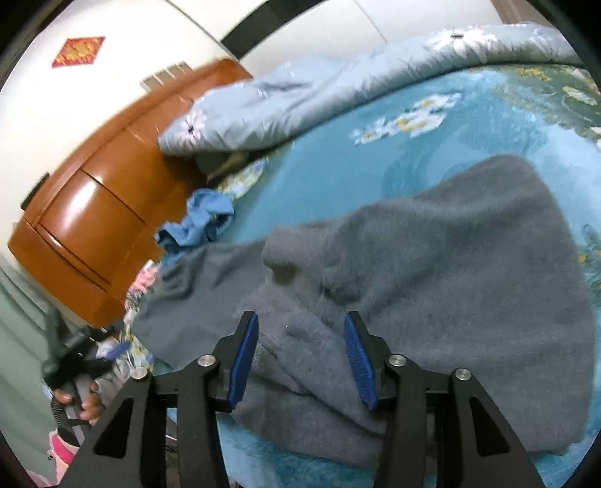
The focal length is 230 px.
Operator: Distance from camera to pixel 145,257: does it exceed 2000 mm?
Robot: nope
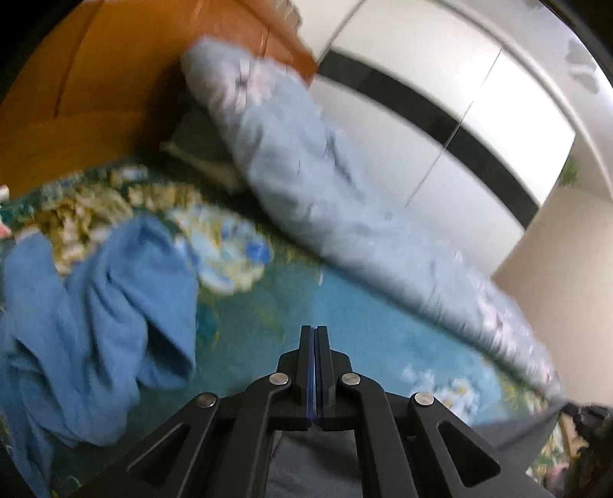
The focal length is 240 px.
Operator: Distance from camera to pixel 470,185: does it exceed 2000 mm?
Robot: nope
